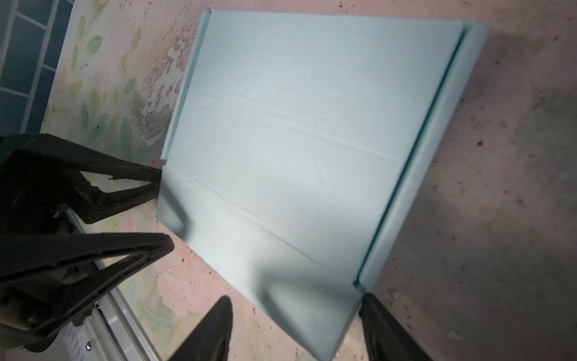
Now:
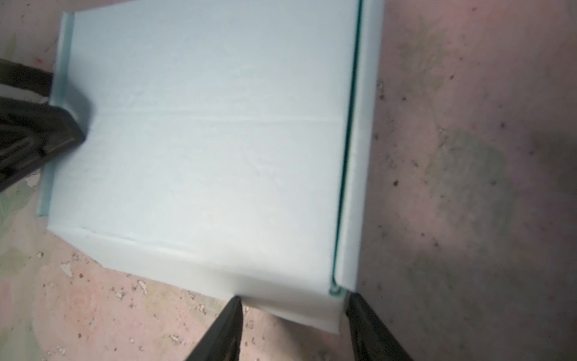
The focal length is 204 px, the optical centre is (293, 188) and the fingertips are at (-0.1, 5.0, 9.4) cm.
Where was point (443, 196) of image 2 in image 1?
[532, 156]
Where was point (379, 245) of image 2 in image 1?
[456, 200]
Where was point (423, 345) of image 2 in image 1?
[496, 293]
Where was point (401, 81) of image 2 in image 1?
[496, 46]
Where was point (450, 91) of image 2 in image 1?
[552, 52]
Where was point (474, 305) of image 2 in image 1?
[558, 261]
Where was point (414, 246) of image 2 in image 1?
[494, 202]
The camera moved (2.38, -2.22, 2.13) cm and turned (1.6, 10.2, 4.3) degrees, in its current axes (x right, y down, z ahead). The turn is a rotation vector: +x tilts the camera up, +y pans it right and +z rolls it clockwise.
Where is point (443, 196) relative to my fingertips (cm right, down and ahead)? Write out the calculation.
Same point in image 1: (532, 156)
Lens distortion: small
Corrected for the turn = (532, 156) rotated by (-1.6, -10.2, -4.3) degrees = (457, 153)
Disparity in y = 153 - 196 = -43 px
Pixels from centre = 153 - 188 = -35 px
Depth = (focal length * move down - pixels from centre * move ahead) / disparity = (204 * (-2.22) - (-35) * 2.13) / (-43) = (-452.88 - (-74.55)) / (-43) = -378.33 / (-43) = 8.8 cm
Right of the camera = (x - centre x) * depth / focal length = (443 - 293) * 8.8 / 204 = 6.5 cm
Down from the camera = (y - centre y) * depth / focal length = (196 - 188) * 8.8 / 204 = 0.3 cm
From the fingertips = (right, down, depth) - fingertips = (6.5, 0.3, 8.8) - (-0.1, 5.0, 9.4) = (6.6, -4.7, -0.6) cm
Between the fingers? no
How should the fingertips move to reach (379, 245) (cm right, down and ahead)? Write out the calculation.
Same point in image 1: (456, 200)
Lens distortion: small
Corrected for the turn = (456, 200) rotated by (-1.6, -10.2, -4.3) degrees = (404, 194)
Disparity in y = 194 - 245 = -51 px
Pixels from centre = 194 - 188 = 6 px
Depth = (focal length * move down - pixels from centre * move ahead) / disparity = (204 * (-2.22) - 6 * 2.13) / (-51) = (-452.88 - 12.78) / (-51) = -465.66 / (-51) = 9.1 cm
Right of the camera: about 3.8 cm
Down from the camera: about 2.4 cm
From the fingertips = (right, down, depth) - fingertips = (3.8, 2.4, 9.1) - (-0.1, 5.0, 9.4) = (3.9, -2.6, -0.3) cm
Between the fingers? no
